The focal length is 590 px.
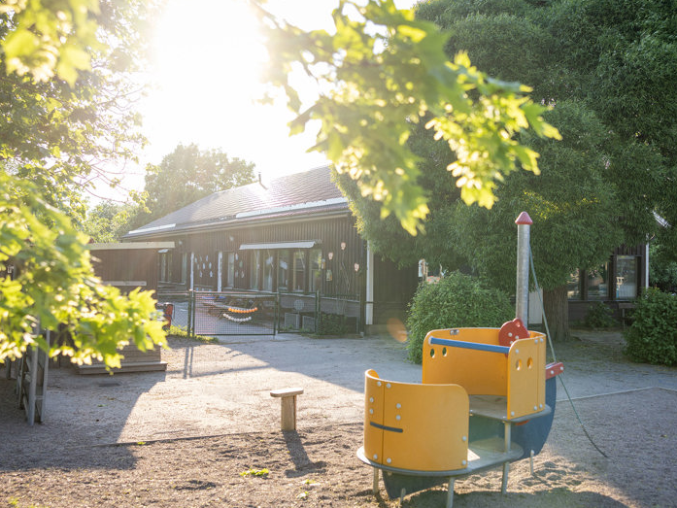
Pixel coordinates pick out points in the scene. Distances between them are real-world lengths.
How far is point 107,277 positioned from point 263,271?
9.86 meters

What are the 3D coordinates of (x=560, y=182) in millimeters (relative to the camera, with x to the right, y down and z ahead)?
(3951, -1276, 10413)

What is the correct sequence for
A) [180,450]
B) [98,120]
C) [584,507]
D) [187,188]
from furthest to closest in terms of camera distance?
[187,188] > [98,120] > [180,450] > [584,507]

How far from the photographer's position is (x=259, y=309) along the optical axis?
17637 mm

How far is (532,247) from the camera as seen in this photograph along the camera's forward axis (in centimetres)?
1061

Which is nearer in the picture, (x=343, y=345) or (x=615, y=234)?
(x=615, y=234)

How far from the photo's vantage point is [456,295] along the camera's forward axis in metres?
10.2

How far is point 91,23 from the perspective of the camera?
205 centimetres

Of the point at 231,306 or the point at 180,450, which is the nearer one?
the point at 180,450

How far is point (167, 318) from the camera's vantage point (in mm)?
12860

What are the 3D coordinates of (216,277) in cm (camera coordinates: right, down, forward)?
(-503, 96, 2433)

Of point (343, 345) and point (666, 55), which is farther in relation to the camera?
point (343, 345)

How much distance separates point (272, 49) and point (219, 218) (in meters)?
21.5

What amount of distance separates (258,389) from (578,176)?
6.70 metres

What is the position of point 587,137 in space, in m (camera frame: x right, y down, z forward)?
(4.41, -2.06, 10.38)

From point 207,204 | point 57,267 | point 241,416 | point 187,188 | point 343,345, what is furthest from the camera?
point 187,188

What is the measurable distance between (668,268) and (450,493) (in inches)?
1296

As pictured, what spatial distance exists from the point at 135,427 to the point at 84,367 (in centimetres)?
336

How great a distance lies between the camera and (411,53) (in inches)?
85.1

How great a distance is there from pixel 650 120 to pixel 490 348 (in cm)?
816

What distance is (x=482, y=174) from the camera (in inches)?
106

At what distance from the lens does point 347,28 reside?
2222mm

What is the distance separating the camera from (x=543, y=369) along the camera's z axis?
4.89 meters
